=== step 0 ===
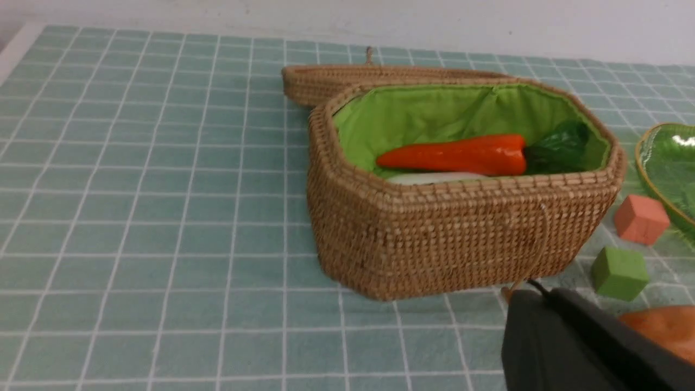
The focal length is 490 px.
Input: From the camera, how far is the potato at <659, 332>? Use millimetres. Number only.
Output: 375
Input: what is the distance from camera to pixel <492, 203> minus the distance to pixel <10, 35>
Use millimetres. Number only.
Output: -368
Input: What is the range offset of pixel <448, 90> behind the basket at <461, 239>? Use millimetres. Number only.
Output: 82
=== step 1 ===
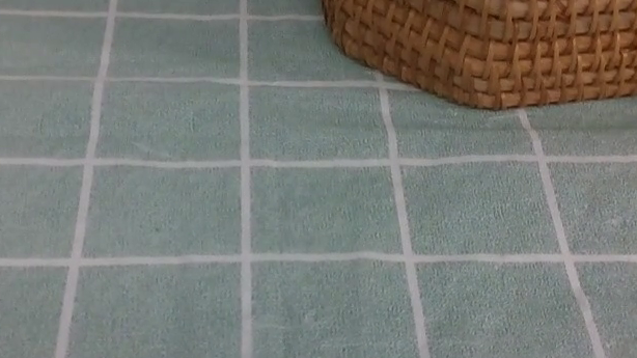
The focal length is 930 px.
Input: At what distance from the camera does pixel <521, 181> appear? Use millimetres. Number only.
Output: 299
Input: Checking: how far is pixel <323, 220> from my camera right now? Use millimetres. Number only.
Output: 280
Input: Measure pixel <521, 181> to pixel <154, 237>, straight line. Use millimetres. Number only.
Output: 117
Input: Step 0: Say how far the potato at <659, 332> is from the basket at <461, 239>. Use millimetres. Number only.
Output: 164
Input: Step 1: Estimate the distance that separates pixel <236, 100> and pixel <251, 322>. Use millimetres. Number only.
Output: 94
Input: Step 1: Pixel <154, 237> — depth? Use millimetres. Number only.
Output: 269
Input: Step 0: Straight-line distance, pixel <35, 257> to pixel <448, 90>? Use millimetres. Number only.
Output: 398
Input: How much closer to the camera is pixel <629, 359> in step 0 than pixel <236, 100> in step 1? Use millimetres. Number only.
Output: 229
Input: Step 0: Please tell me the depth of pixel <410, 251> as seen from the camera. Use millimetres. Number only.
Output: 381
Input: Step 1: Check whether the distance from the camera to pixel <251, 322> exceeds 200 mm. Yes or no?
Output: yes
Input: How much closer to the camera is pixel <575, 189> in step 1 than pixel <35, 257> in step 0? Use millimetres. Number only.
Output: 124
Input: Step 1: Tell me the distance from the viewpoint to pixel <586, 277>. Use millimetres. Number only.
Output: 272
